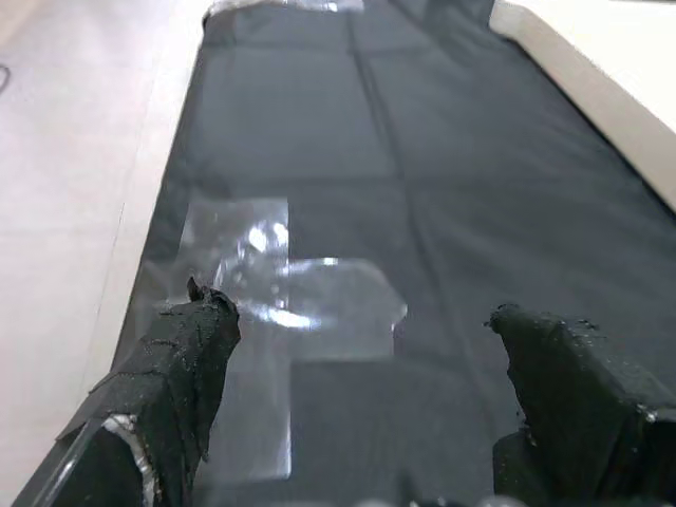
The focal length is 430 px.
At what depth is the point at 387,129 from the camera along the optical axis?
325 mm

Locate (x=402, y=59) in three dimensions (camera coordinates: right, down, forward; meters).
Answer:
(0.057, -0.186, 0.414)

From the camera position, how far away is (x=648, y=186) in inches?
12.34

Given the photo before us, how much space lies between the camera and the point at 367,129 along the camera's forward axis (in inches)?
12.67

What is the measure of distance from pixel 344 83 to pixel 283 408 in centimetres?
28.3

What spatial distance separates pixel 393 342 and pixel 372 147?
0.157 m

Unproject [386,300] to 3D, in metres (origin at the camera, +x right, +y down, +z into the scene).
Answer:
(0.021, 0.024, 0.216)

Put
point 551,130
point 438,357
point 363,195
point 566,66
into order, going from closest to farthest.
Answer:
point 438,357 → point 363,195 → point 551,130 → point 566,66

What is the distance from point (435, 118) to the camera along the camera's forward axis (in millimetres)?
345

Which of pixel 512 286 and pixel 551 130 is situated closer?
pixel 512 286

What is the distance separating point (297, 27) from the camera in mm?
438

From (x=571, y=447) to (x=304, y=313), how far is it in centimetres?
14.7

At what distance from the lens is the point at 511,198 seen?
28.3cm

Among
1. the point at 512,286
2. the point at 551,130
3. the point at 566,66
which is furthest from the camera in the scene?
the point at 566,66

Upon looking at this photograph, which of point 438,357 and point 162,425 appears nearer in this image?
point 162,425

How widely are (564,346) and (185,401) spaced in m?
0.067

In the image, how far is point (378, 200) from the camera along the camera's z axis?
267 millimetres

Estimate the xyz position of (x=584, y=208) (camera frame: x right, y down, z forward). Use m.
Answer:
(0.159, -0.029, 0.284)

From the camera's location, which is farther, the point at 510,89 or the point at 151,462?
the point at 510,89

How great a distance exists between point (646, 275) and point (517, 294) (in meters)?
0.087

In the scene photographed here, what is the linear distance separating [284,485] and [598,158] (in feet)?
1.049

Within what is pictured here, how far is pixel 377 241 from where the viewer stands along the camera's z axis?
0.798ft

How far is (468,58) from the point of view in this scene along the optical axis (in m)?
0.435
